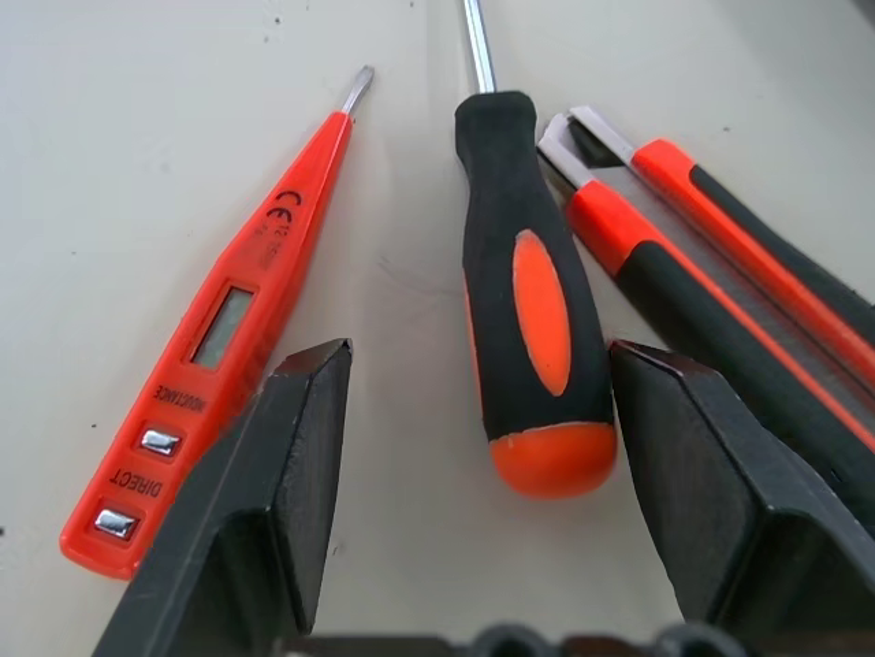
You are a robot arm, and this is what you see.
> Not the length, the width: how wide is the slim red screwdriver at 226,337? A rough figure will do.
2 centimeters
